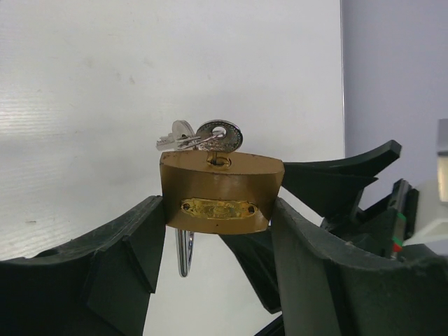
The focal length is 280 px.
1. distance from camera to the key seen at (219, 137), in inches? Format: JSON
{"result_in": 5.2}
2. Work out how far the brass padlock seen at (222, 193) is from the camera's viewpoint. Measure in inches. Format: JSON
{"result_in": 4.9}
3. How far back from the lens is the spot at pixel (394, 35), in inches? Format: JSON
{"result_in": 22.0}
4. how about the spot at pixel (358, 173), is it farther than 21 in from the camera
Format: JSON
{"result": false}
